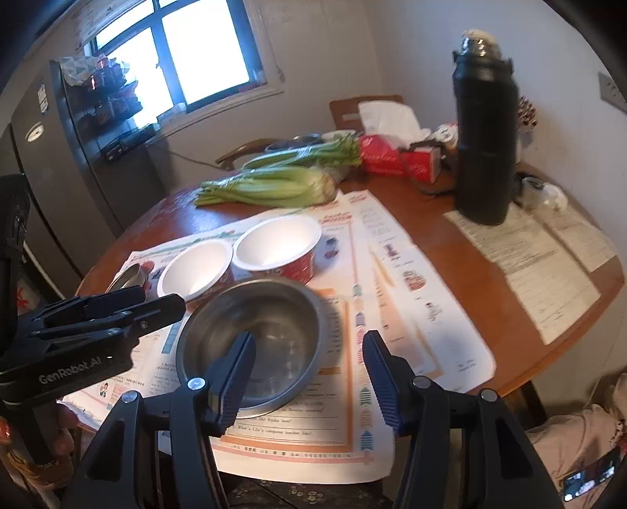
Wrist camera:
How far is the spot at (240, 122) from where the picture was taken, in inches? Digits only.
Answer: 47.3
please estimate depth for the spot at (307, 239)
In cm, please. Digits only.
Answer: 30.2
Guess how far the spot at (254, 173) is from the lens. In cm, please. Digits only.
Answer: 48.0
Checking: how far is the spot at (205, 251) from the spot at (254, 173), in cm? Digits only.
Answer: 25.6
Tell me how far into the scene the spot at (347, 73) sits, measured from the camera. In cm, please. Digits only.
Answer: 106.8
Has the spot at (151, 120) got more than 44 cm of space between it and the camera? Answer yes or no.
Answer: Yes
